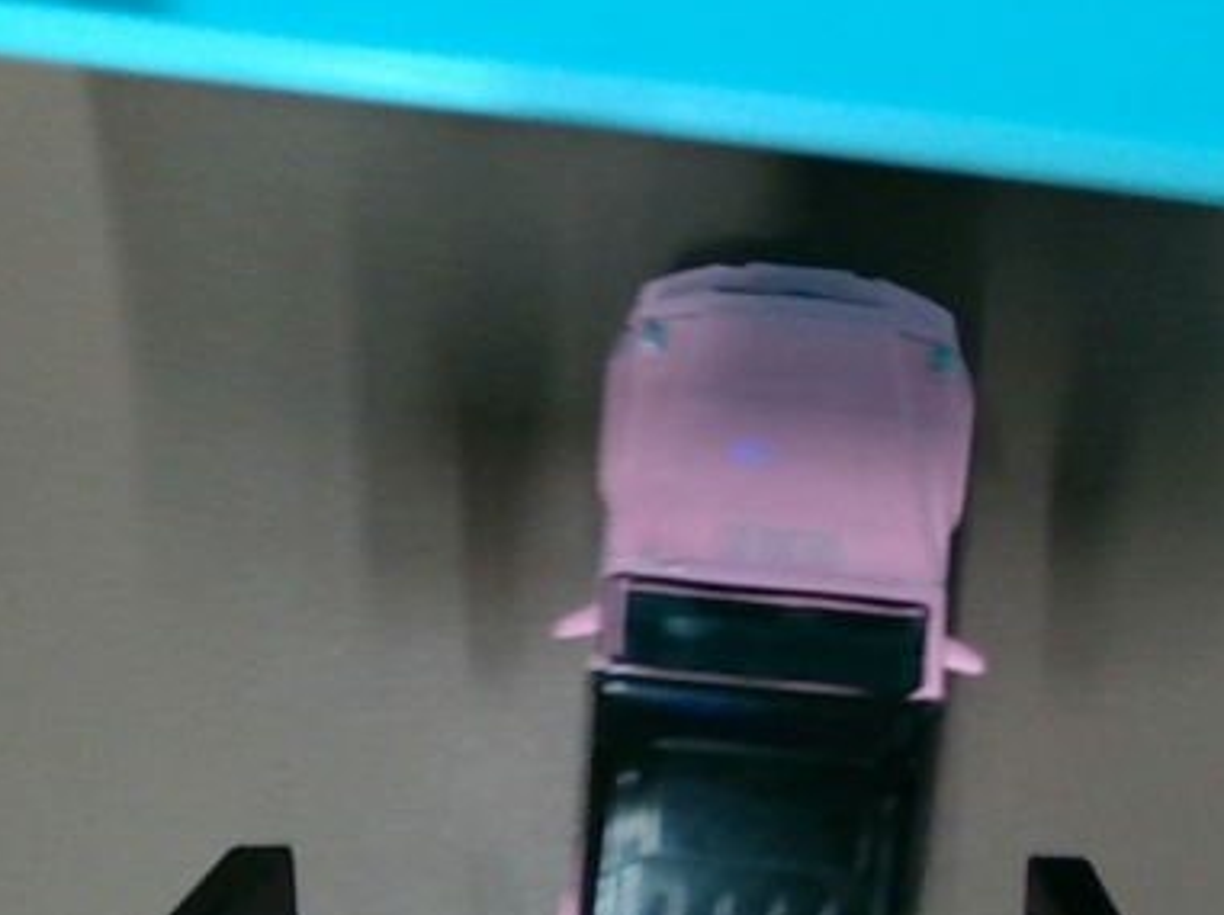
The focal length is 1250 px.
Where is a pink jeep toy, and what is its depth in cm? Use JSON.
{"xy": [791, 406], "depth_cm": 16.5}
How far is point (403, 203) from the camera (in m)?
0.185
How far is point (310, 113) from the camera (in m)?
0.184
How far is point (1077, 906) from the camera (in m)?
0.133
